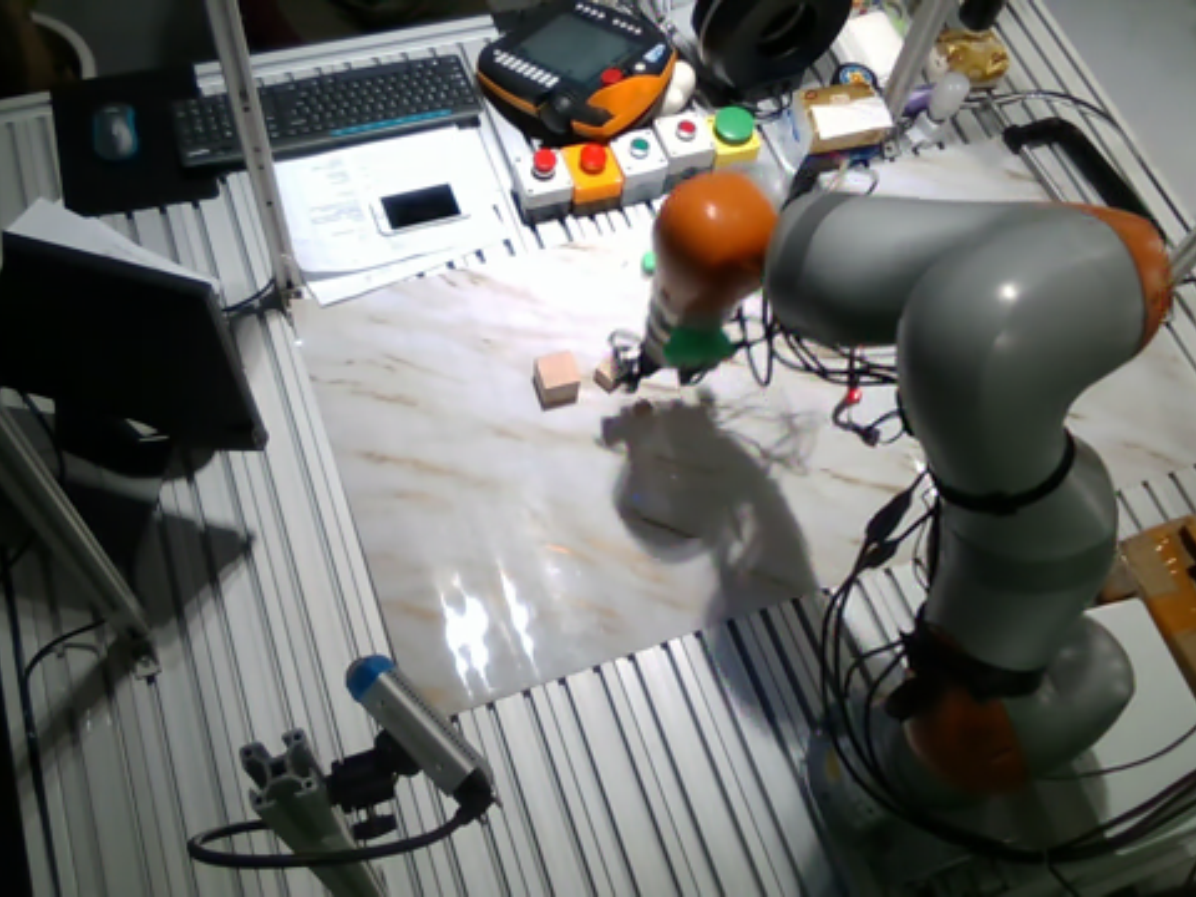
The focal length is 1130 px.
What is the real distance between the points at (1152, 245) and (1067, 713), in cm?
39.9
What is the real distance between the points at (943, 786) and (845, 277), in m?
0.442
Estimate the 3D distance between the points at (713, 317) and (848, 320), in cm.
28.4
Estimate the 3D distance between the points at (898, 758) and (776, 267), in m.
0.448
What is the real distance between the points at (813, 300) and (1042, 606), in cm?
30.7
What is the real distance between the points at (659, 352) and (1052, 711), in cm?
60.3
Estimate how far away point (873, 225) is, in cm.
91.9
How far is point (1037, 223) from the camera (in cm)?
79.9
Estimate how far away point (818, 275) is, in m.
0.937
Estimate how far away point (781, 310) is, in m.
0.991
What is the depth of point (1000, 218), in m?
0.867
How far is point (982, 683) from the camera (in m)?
0.925
